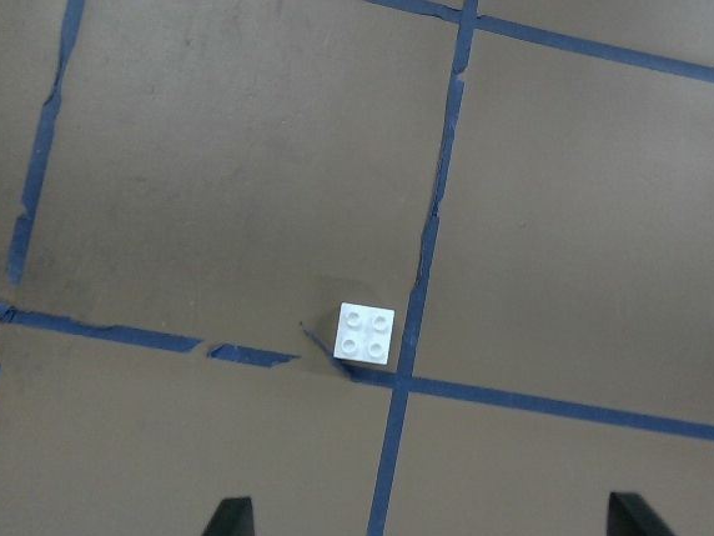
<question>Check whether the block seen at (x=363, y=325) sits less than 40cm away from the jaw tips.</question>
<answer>Yes</answer>
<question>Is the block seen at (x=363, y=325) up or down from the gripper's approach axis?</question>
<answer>Up</answer>
